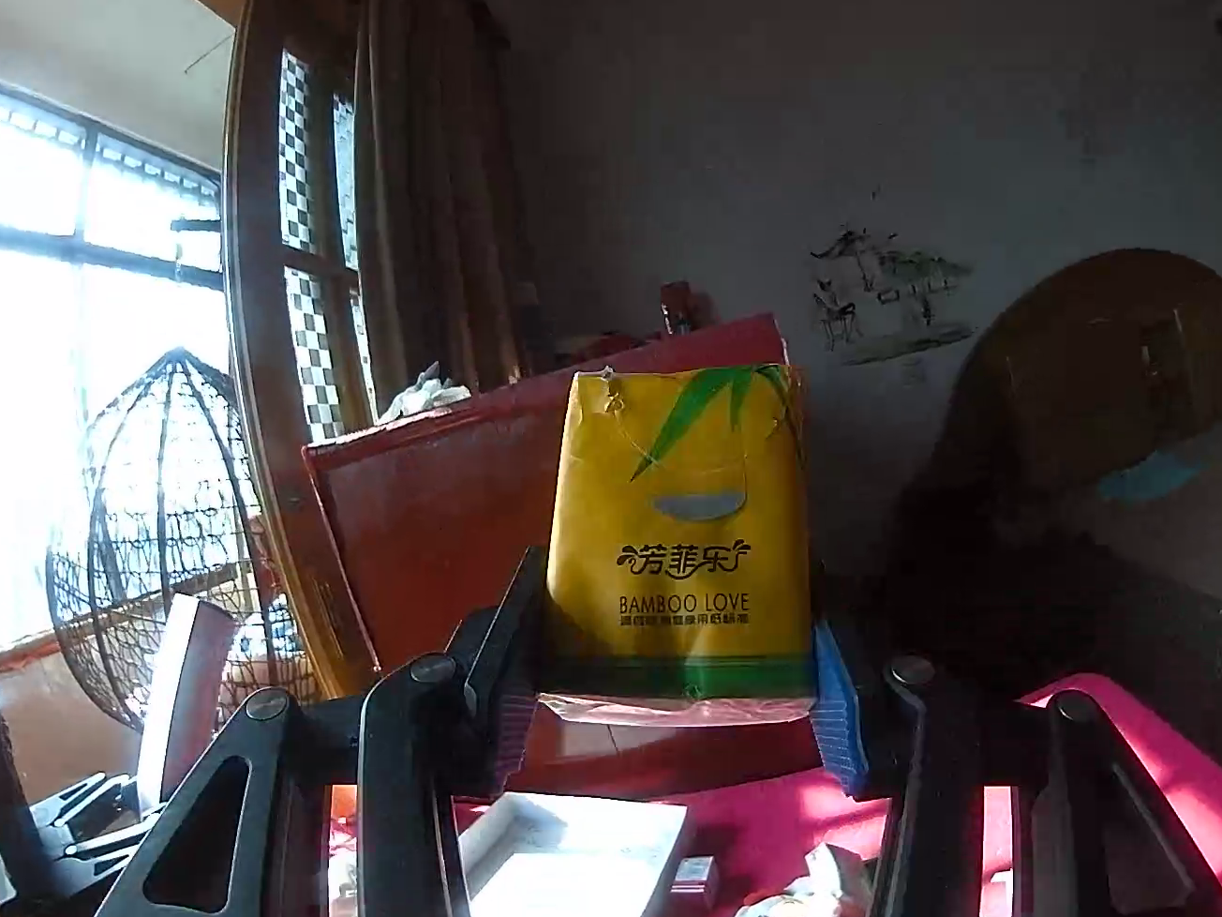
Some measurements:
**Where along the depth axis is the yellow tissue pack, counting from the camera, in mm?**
about 104 mm

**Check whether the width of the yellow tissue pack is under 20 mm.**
no

